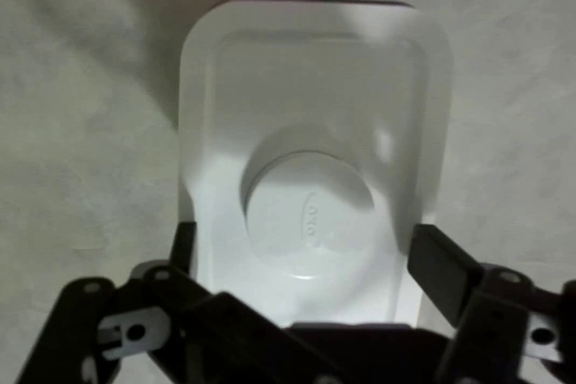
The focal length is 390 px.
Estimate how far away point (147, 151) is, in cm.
33.5
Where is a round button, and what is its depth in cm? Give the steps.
Position in the image: (310, 203)
Opposite edges: (246, 214), (373, 214)
Apparent size = 373 − 246 = 127 px
Real size ≈ 5.2 cm
Distance = focal length × real size ÷ apparent size = 390 × 5.2 ÷ 127 = 16.0 cm
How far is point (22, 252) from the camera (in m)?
0.370
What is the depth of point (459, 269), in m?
0.128
